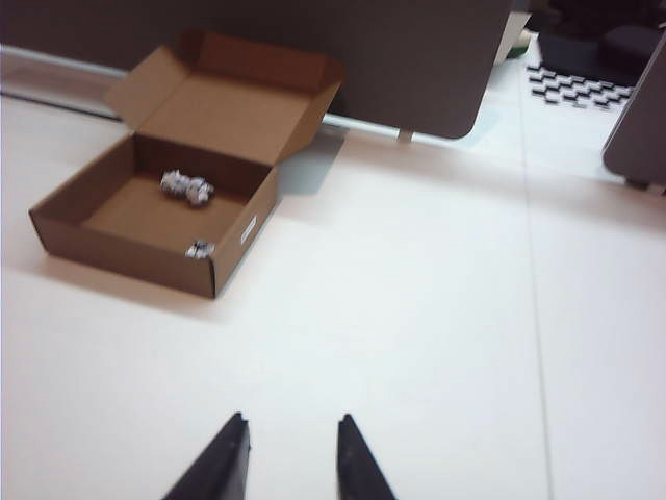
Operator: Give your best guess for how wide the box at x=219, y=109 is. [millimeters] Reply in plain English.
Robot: Measured across, the box at x=219, y=109 comes to 258 mm.
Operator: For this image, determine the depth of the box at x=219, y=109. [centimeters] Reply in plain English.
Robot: From where the picture was taken, the box at x=219, y=109 is about 67.9 cm away.
